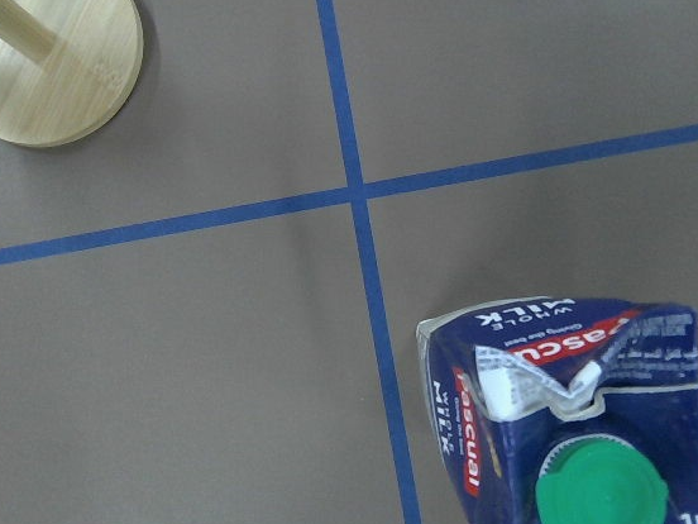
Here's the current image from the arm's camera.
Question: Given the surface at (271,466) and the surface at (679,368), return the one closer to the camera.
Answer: The surface at (679,368)

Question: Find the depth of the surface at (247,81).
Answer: Approx. 37.7 cm

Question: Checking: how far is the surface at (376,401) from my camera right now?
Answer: Approx. 35.6 cm

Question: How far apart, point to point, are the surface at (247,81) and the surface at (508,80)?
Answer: Approx. 16.3 cm

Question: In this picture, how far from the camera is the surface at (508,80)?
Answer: Approx. 36.4 cm

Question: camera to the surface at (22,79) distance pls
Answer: Approx. 37.5 cm

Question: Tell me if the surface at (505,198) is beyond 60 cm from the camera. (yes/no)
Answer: No

